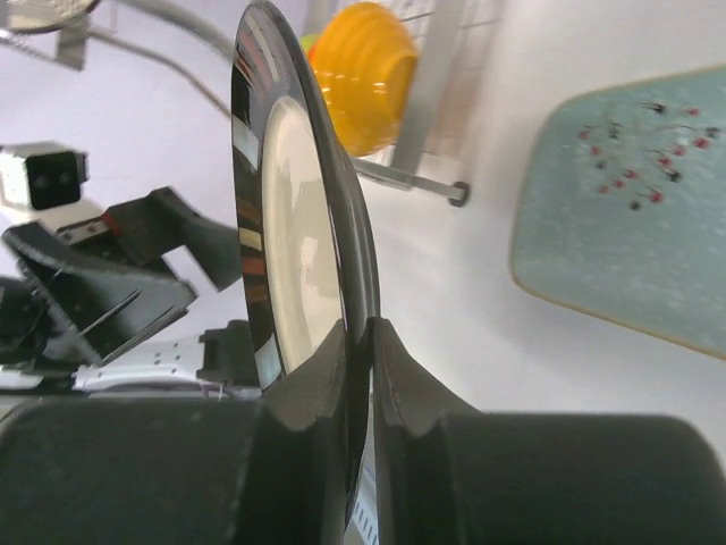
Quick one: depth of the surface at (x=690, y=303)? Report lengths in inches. Approximately 8.8 inches.
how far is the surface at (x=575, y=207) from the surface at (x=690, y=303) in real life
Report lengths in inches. Approximately 3.8 inches.
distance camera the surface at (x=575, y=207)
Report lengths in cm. Approximately 29.4 centimeters.
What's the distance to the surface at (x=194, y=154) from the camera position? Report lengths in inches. Approximately 30.8 inches.
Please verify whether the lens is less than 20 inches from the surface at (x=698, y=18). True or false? True.
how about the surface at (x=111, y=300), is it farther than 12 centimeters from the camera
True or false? True.
